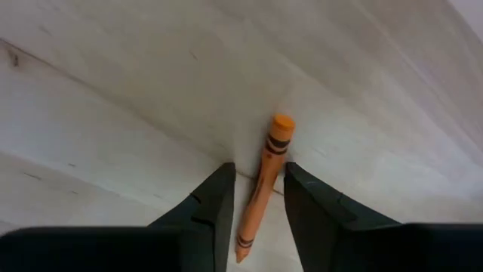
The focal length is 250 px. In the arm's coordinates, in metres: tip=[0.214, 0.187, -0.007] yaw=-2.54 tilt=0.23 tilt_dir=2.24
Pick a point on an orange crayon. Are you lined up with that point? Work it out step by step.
Orange crayon: pixel (282, 128)
Going straight down, the gripper lands at: (262, 176)
Offset right in the picture ≈ 0.006 m
Offset up in the picture ≈ 0.026 m
Picture right, in the arm's axes = (cos(yaw), sin(yaw)) = (cos(-2.54), sin(-2.54)) = (-0.824, -0.566)
Picture up, in the arm's axes = (-sin(yaw), cos(yaw)) = (0.566, -0.824)
Move = offset right * picture right + offset up * picture up = 0.006 * (-0.824, -0.566) + 0.026 * (0.566, -0.824) = (0.010, -0.025) m
Goal = tip + move = (0.214, 0.187) + (0.010, -0.025) = (0.224, 0.162) m
Distance to move = sqrt(0.010^2 + (-0.025)^2) = 0.027 m
Lined up (within 0.02 m)? 0.027 >= 0.02, so no
